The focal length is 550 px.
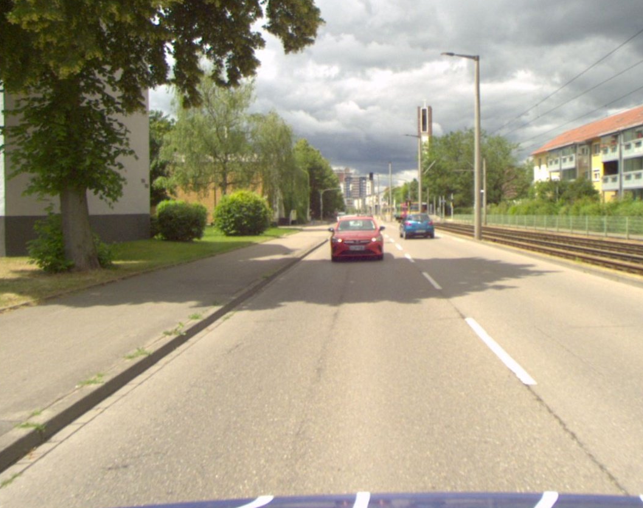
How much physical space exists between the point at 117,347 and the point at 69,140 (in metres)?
6.62

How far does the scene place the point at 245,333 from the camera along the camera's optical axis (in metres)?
8.23

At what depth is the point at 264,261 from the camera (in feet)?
60.7

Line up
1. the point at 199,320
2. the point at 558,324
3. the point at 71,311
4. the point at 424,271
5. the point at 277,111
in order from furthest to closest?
1. the point at 277,111
2. the point at 424,271
3. the point at 71,311
4. the point at 199,320
5. the point at 558,324

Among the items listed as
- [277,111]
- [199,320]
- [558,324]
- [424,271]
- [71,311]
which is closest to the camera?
[558,324]

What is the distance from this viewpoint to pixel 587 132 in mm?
57776

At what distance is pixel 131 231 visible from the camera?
75.1 feet

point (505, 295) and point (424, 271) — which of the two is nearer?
point (505, 295)

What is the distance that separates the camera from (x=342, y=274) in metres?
15.1

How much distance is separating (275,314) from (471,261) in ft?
32.4

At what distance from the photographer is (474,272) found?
47.7 feet

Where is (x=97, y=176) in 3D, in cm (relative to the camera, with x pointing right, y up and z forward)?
(-481, 172, 1241)

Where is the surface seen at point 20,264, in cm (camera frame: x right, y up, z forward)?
(-757, -22, 1486)

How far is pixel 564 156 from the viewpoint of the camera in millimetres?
57356

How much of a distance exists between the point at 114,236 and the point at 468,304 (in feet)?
51.1

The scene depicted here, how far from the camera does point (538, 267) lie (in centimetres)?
1488

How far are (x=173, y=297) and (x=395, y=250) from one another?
1431 cm

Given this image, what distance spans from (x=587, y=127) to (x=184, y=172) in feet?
150

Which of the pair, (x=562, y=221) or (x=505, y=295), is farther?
(x=562, y=221)

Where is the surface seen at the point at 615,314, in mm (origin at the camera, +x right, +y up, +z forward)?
(4683, -943, 8498)

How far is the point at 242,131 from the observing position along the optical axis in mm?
47907

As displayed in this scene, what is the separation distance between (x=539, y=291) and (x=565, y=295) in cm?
71

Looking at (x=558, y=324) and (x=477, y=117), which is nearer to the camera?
(x=558, y=324)
